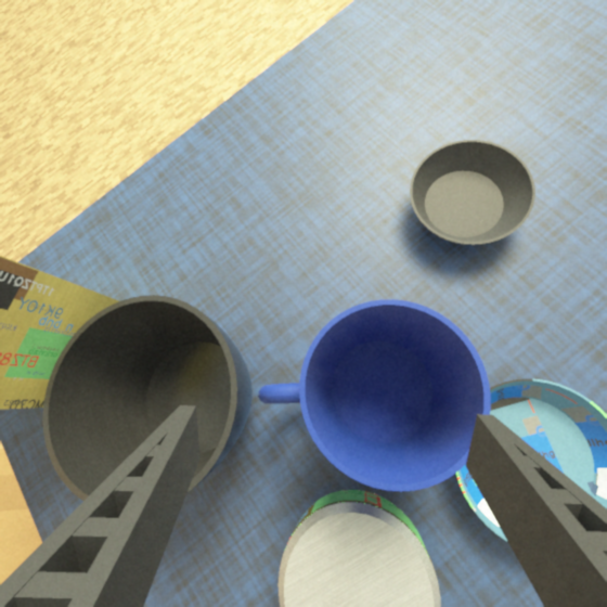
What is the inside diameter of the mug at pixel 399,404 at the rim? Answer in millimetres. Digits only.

78

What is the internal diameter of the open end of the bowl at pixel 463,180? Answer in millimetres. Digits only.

77

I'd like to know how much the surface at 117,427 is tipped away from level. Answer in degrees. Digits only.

76

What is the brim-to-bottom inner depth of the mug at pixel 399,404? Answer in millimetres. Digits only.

82

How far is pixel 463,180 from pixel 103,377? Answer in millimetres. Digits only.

286

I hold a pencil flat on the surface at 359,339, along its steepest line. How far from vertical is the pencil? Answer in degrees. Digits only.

8

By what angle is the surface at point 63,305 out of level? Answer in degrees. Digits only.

90

